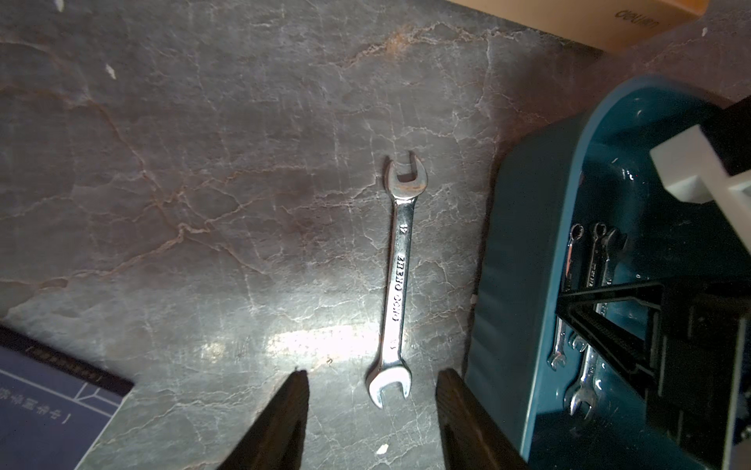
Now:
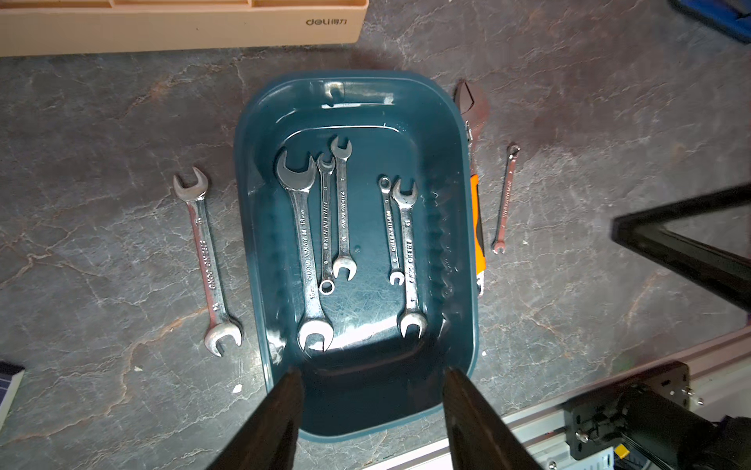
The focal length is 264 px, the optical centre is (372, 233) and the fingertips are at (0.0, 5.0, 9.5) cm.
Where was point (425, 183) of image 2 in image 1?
[640, 240]
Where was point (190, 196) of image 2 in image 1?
[404, 192]
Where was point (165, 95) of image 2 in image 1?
[403, 52]
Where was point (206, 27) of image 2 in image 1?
out of view
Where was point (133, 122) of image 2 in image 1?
[357, 76]
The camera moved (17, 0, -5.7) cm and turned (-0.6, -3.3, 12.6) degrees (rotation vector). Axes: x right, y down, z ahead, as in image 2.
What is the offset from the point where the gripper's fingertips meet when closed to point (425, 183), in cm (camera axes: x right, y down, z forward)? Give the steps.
Match in image 1: (640, 240)
Lens distortion: small
Without the rotation = (640, 240) rotated by (0.6, 3.3, -12.6) degrees = (667, 173)
Shift in x = 667 − 425 = 242 px
Pixels from centre = 667 − 372 = 295 px
Depth = (focal length × move right − pixels from centre × move ahead) / shift = (264 × 17 − 295 × (-5.7)) / 242 = (4488 − (-1681.5)) / 242 = 6169.5 / 242 = 25.5 cm
Right of the camera ≈ 5.1 cm
Down from the camera ≈ -4.5 cm
Offset = (right, down, depth) − fingertips = (5.1, -4.5, 25.5) − (0.0, 5.0, 9.5) = (5.1, -9.5, 16.0) cm
If I closed now, would that point be between the fingertips? no
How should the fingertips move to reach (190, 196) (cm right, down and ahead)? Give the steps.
Match in image 1: (404, 192)
Lens distortion: small
Without the rotation = (404, 192) rotated by (0.6, 3.3, -12.6) degrees = (409, 181)
Shift in x = 409 − 190 = 219 px
Pixels from centre = 409 − 372 = 37 px
Depth = (focal length × move right − pixels from centre × move ahead) / shift = (264 × 17 − 37 × (-5.7)) / 219 = (4488 − (-210.9)) / 219 = 4698.9 / 219 = 21.5 cm
Right of the camera ≈ -14.9 cm
Down from the camera ≈ -2.8 cm
Offset = (right, down, depth) − fingertips = (-14.9, -2.8, 21.5) − (0.0, 5.0, 9.5) = (-14.9, -7.8, 12.0) cm
If I closed now, would that point be between the fingertips? no
